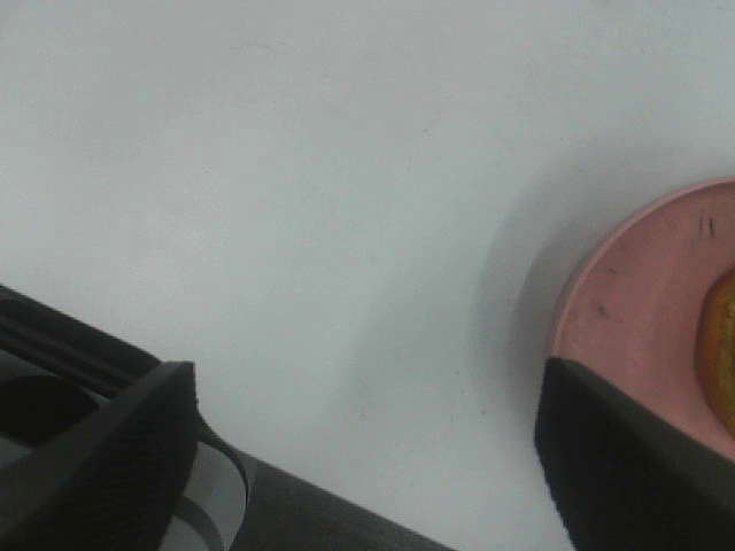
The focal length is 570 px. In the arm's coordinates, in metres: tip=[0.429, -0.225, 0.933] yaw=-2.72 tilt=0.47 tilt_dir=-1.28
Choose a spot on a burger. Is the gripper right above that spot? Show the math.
Burger: at (721, 344)
Where the gripper would land: (338, 348)
Gap right in the image ≈ 0.187 m
Gap up in the image ≈ 0.003 m
Image right, in the arm's axes = (cos(yaw), sin(yaw)) = (cos(-2.72), sin(-2.72)) = (-0.912, -0.409)
Image up, in the arm's axes = (-sin(yaw), cos(yaw)) = (0.409, -0.912)
Move = gap right * image right + gap up * image up = 0.187 * (-0.912, -0.409) + 0.003 * (0.409, -0.912) = (-0.169, -0.079) m
New position = tip + move = (0.429, -0.225) + (-0.169, -0.079) = (0.260, -0.304) m
Distance to move = sqrt((-0.169)^2 + (-0.079)^2) = 0.187 m
Lined up (within 0.02 m)? 0.187 >= 0.02, so no
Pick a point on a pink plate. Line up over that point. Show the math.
Pink plate: at (631, 299)
Where the gripper would land: (338, 348)
Gap right in the image ≈ 0.146 m
Gap up in the image ≈ 0.024 m
Image right, in the arm's axes = (cos(yaw), sin(yaw)) = (cos(-2.72), sin(-2.72)) = (-0.912, -0.409)
Image up, in the arm's axes = (-sin(yaw), cos(yaw)) = (0.409, -0.912)
Move = gap right * image right + gap up * image up = 0.146 * (-0.912, -0.409) + 0.024 * (0.409, -0.912) = (-0.123, -0.082) m
New position = tip + move = (0.429, -0.225) + (-0.123, -0.082) = (0.306, -0.307) m
Distance to move = sqrt((-0.123)^2 + (-0.082)^2) = 0.148 m
Lined up before the move (within 0.02 m)? 0.148 >= 0.02, so no
